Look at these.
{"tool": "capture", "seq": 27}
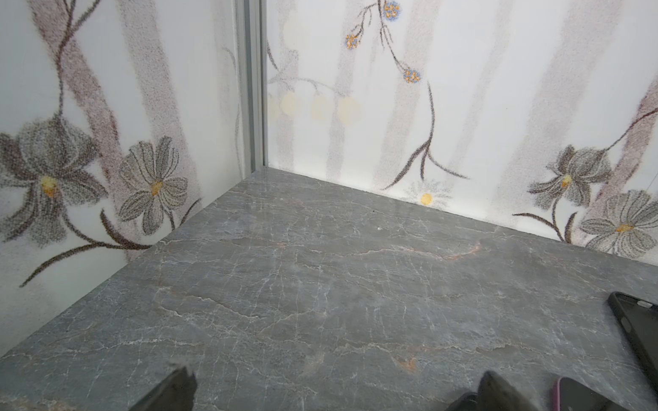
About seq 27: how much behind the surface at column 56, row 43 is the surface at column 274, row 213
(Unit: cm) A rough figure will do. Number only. 15
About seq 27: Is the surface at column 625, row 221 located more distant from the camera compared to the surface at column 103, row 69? yes
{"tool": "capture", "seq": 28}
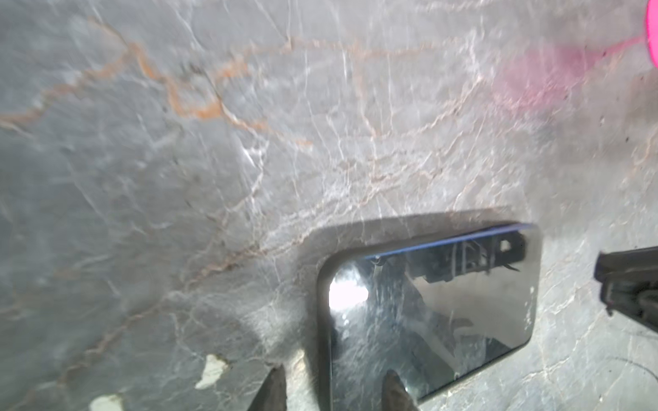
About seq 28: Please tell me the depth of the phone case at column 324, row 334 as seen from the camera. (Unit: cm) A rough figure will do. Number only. 11
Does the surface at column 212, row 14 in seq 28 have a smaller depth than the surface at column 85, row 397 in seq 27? yes
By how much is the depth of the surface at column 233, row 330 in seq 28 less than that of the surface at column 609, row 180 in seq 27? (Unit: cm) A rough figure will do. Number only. 30
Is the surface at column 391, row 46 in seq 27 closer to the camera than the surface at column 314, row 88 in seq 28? no
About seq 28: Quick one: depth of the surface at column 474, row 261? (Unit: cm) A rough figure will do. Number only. 14
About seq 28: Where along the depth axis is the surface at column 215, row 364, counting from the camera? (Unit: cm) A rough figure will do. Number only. 10
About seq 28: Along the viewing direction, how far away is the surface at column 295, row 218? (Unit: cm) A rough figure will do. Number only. 11
